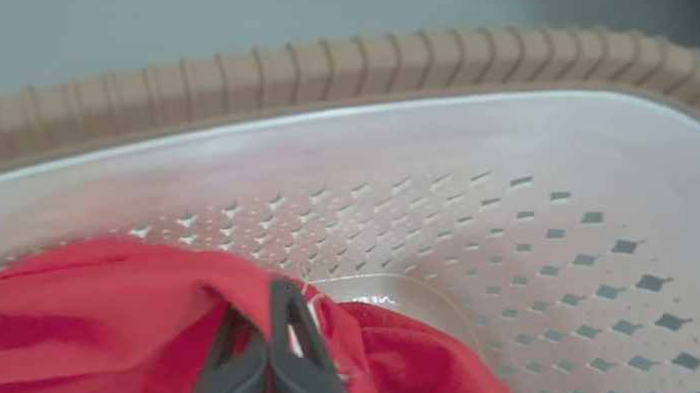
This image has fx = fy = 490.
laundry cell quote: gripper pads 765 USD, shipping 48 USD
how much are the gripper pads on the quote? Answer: The gripper pads are 765 USD.
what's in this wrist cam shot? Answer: A gripper is down in a light-colored plastic basket with a tan ribbed rim and diamond-shaped holes, along with some red fabric.
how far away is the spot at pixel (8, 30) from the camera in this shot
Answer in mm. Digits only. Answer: 248
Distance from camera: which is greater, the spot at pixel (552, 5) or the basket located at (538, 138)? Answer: spot at pixel (552, 5)
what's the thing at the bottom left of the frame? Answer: red fabric
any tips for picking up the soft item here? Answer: pinch a raised fold, lift slowly
